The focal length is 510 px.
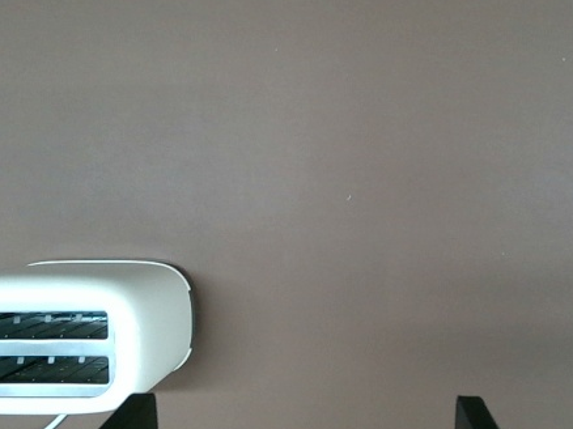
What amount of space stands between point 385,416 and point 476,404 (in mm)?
502

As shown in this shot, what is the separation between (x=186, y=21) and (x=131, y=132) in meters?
0.150

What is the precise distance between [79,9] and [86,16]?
1.3cm

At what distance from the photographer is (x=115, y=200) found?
639mm

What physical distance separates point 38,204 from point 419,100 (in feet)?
1.574

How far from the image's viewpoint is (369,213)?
0.603 metres

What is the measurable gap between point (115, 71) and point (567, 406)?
2.232 feet

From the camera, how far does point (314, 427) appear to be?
60.3 cm

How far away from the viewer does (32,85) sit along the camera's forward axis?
0.655 meters

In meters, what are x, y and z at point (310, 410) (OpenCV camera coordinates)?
(0.030, 0.237, 0.604)

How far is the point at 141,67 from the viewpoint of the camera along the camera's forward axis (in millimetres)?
640

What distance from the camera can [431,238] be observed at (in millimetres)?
594

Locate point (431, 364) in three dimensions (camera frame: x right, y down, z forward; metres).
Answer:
(0.174, 0.180, 0.589)

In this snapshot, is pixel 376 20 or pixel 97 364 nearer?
pixel 97 364

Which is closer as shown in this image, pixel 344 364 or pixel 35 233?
pixel 344 364

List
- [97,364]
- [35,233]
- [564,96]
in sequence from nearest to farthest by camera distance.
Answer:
[97,364] < [564,96] < [35,233]

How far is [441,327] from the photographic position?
589 mm

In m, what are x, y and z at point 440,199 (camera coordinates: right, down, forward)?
(0.184, -0.018, 0.594)

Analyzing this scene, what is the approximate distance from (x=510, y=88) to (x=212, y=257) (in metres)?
0.412

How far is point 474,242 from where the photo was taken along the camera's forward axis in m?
0.588

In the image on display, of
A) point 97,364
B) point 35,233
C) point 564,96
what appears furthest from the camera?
point 35,233

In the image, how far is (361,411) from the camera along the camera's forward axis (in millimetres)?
597

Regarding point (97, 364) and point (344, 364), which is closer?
point (97, 364)
